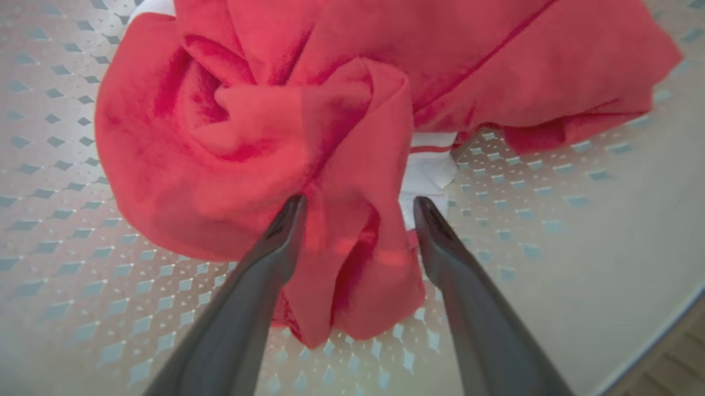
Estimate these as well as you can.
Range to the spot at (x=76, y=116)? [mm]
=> 124 millimeters
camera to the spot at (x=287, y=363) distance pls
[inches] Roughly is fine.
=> 6 inches
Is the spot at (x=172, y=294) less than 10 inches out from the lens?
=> yes
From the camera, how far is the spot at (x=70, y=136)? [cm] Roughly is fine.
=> 12 centimeters
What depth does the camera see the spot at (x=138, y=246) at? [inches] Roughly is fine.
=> 6 inches
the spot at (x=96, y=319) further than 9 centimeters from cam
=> yes
